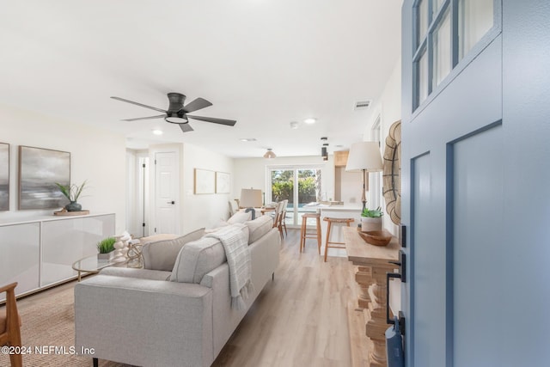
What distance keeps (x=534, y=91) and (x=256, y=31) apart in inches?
63.4

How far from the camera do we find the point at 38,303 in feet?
8.48

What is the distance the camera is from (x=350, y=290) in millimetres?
2936

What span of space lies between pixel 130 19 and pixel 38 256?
2933 mm

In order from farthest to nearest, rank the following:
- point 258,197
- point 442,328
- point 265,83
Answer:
point 258,197
point 265,83
point 442,328

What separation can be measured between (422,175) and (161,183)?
218 inches

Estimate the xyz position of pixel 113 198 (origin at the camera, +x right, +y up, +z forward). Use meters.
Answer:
(-2.79, -0.27, 4.16)

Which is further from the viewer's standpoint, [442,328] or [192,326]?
[192,326]

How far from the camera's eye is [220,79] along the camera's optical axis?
2232 mm

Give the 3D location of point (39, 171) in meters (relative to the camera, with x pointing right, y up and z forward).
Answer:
(-3.01, 0.15, 3.09)

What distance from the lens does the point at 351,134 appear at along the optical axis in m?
4.36

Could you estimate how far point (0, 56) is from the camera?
6.06ft

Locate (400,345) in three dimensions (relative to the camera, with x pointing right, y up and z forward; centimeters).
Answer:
(45, -58, 86)

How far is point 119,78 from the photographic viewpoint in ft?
7.21

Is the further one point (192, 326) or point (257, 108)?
point (257, 108)

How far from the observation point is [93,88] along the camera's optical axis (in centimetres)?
241

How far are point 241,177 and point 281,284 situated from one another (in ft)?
16.7

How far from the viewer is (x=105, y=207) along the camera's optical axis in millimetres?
4012

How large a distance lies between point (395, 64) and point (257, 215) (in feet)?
14.7

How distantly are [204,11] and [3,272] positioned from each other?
328 centimetres

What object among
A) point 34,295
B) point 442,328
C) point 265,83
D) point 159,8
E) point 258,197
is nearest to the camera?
point 442,328

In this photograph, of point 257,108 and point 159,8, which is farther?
point 257,108

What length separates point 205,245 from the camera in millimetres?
1678
